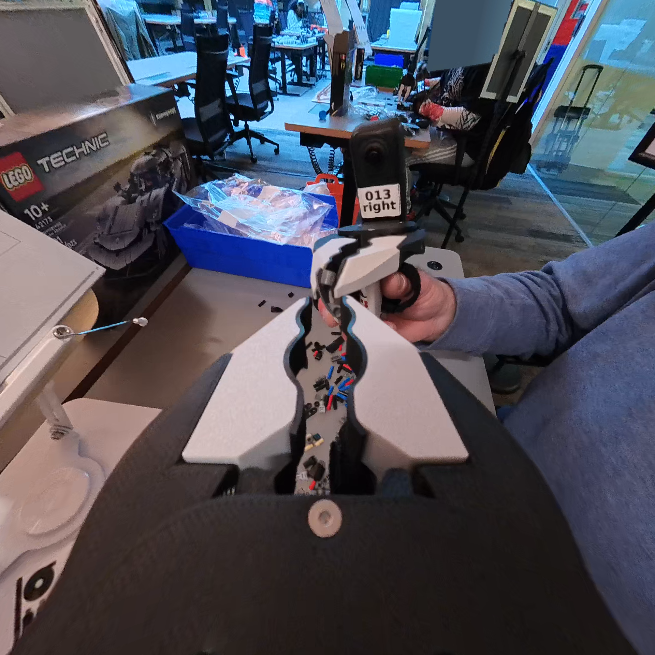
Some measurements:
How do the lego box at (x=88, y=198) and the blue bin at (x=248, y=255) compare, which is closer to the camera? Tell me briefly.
Looks like the lego box.
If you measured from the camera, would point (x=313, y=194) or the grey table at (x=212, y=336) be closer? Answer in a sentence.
That would be the grey table at (x=212, y=336).
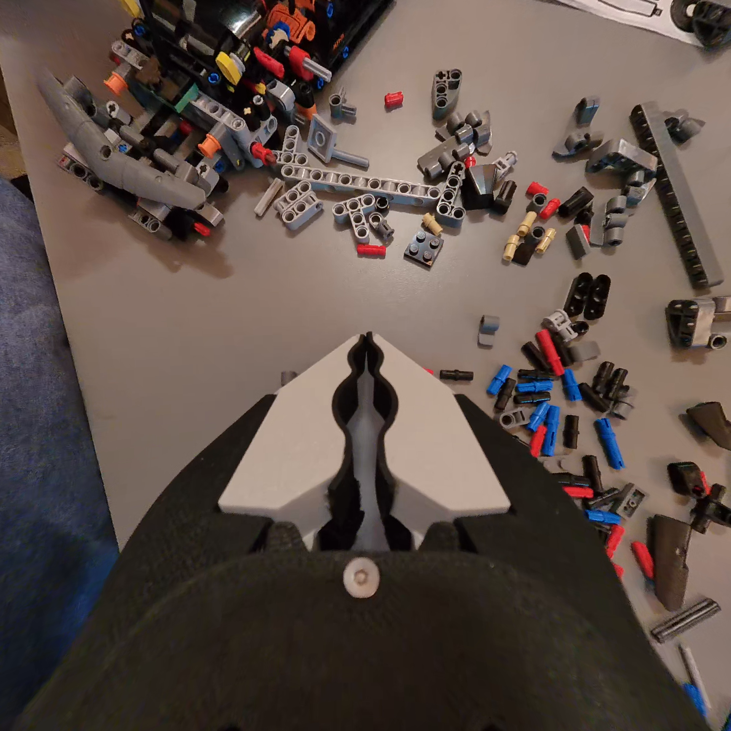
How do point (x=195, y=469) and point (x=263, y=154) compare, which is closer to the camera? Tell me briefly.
Looks like point (x=195, y=469).
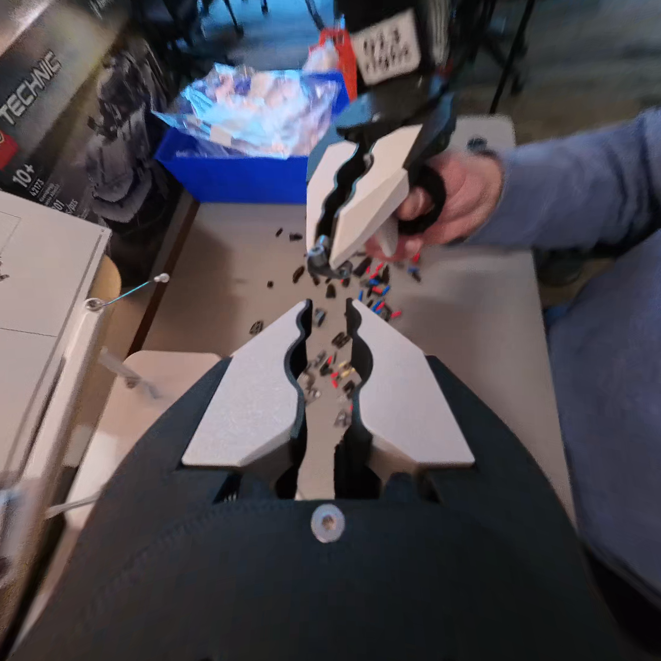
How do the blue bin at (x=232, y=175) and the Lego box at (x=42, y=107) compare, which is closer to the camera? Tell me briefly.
Looks like the Lego box.
